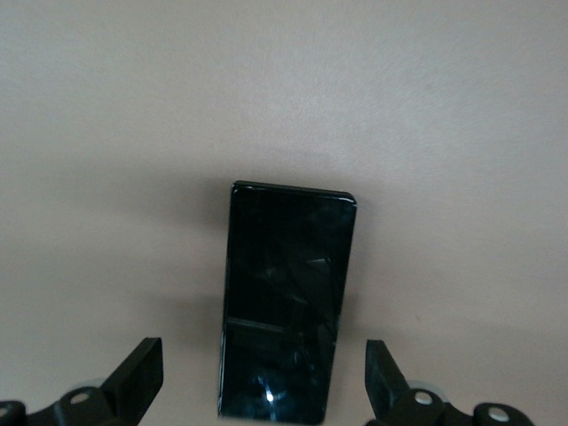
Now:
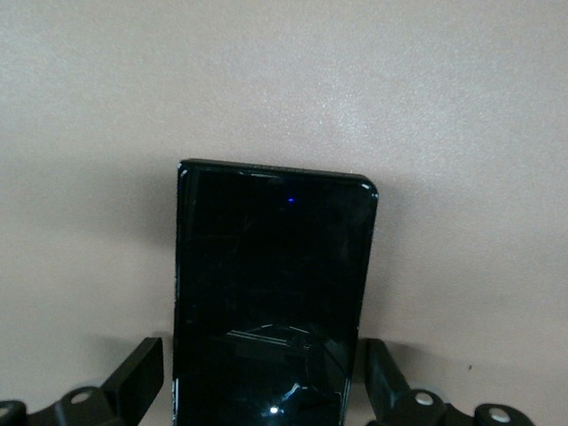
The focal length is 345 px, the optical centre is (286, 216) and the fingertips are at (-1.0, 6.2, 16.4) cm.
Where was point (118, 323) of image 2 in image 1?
[156, 287]
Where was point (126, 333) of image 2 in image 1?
[162, 295]
